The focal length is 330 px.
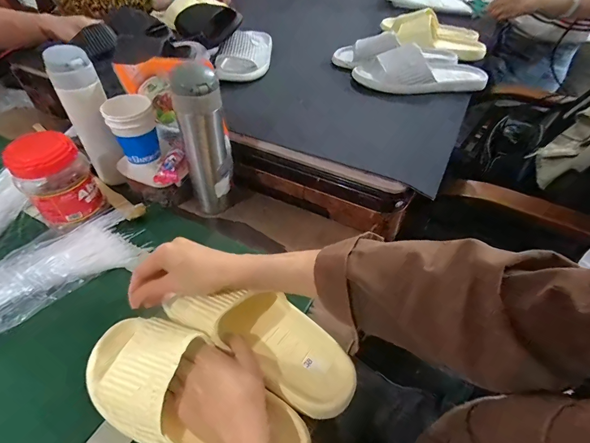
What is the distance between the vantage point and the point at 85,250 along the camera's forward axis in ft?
1.548

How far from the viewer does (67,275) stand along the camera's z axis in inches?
17.63

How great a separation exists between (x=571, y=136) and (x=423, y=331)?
780 mm

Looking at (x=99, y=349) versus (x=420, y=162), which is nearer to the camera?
(x=99, y=349)

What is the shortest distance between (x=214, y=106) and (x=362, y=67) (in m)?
0.397

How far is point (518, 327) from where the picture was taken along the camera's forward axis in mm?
254

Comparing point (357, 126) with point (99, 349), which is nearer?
point (99, 349)

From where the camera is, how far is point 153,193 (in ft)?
1.895

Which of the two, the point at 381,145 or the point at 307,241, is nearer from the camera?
the point at 307,241

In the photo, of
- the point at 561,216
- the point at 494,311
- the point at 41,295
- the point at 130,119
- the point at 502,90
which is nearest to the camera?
the point at 494,311

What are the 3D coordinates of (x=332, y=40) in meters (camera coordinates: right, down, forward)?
(0.134, -0.640, 1.167)

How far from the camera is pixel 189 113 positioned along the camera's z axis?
44.7cm

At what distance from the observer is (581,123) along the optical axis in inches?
28.69

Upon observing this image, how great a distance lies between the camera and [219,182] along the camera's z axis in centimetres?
54.5

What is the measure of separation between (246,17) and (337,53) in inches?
28.32

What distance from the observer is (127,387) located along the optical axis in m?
0.326

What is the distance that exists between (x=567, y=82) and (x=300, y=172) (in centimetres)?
183.9

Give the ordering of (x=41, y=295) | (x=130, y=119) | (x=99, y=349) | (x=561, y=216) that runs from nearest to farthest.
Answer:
(x=99, y=349)
(x=41, y=295)
(x=130, y=119)
(x=561, y=216)

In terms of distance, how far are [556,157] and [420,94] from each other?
0.376 meters

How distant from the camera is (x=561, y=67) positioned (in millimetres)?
1188

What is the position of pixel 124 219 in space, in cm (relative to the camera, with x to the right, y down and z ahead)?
(-27.1, -0.2, 52.5)

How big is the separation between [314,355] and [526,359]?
20.6 cm

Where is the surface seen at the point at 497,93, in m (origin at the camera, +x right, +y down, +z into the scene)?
(0.664, -0.421, 1.079)
